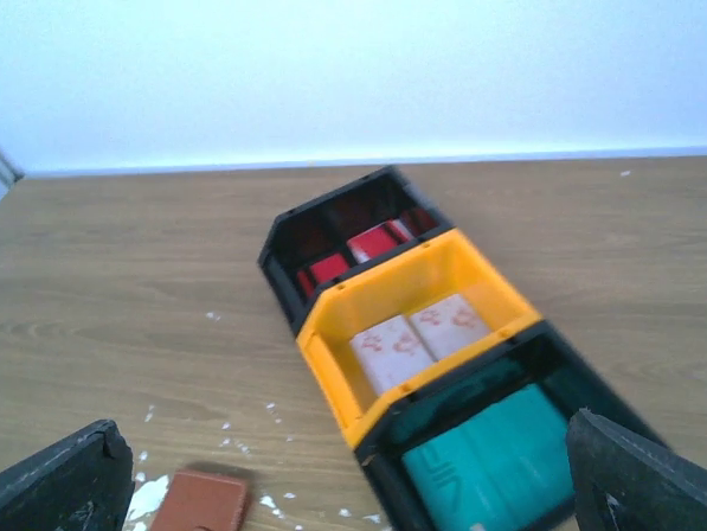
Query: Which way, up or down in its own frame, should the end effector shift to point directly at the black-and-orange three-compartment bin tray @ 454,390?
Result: Down.
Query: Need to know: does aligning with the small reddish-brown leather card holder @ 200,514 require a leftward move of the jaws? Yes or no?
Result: Yes.
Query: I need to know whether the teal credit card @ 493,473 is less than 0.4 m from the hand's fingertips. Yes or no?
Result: Yes.
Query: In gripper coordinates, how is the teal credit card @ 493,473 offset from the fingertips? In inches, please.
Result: 4.5 in right; 8.6 in down; 7.4 in forward.
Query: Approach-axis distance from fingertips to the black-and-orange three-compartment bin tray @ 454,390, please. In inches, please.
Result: 8.2 in.
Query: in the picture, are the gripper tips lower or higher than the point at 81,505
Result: Higher.
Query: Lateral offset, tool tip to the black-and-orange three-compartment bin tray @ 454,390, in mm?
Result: 81 mm right.
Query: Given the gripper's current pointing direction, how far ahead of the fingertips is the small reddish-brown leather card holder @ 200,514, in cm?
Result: 18.5 cm.
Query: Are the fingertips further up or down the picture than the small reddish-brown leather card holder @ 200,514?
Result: Up.
